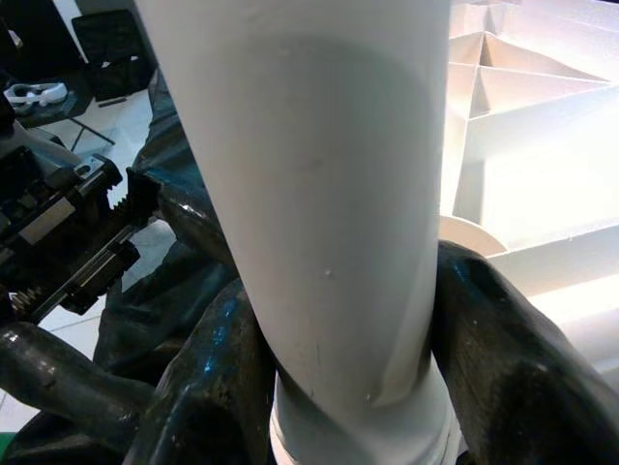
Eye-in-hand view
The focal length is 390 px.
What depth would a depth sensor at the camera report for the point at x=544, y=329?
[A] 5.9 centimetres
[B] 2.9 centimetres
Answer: [A]
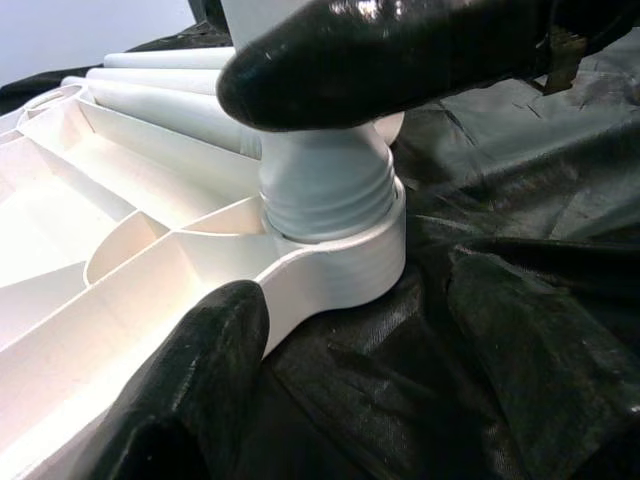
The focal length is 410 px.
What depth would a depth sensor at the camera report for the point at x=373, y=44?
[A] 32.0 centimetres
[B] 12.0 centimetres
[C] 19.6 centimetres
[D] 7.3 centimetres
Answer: [D]
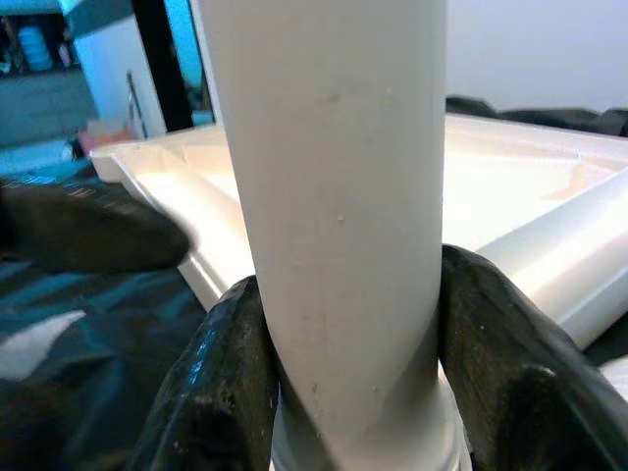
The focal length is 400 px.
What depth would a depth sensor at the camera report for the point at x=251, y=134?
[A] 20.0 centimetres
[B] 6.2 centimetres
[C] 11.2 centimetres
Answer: [B]
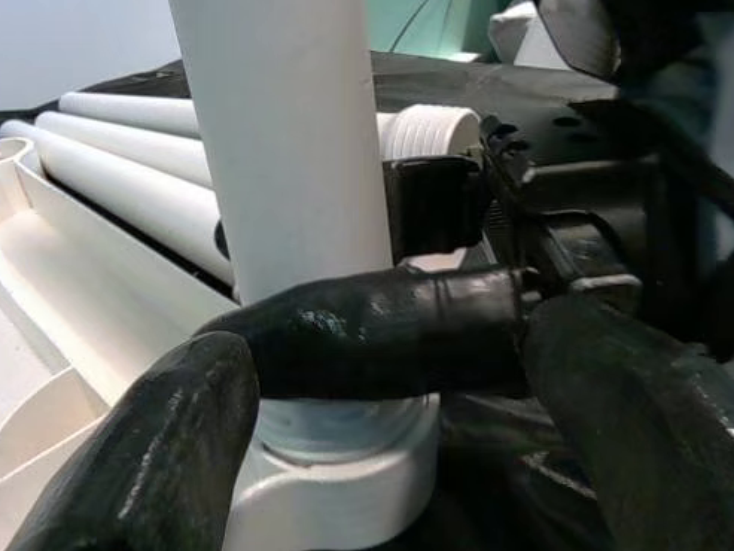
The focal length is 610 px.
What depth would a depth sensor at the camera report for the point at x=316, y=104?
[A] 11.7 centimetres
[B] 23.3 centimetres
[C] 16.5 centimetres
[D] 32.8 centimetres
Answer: [A]
